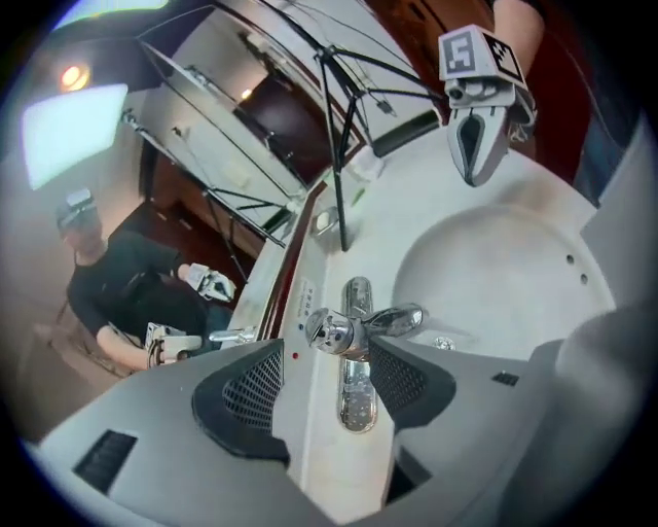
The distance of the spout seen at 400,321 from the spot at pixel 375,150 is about 28.0 in.
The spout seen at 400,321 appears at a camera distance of 5.6 in.
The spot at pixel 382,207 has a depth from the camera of 16.6 in.
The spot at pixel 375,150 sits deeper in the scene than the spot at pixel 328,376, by 13.3 in.
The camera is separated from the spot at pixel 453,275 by 11.0 in.
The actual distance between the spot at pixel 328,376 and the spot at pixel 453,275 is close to 12.8 in.
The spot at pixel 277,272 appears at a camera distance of 11.4 in.
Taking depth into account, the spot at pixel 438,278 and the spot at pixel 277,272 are 13.5 in apart.
